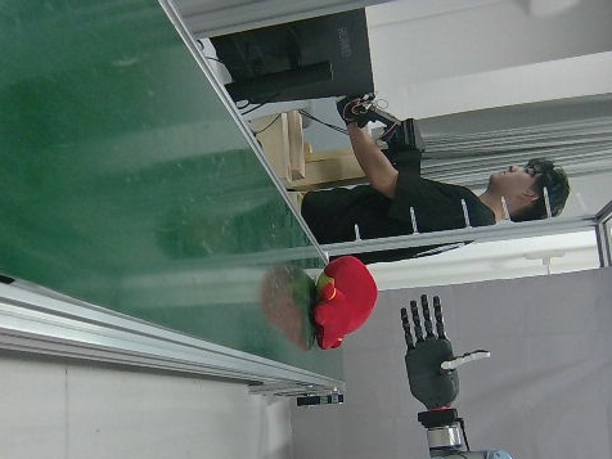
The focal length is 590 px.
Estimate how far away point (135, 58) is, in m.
0.391
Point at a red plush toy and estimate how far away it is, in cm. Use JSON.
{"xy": [345, 314], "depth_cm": 109.6}
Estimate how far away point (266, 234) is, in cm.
74.6
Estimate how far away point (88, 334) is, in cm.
30.5
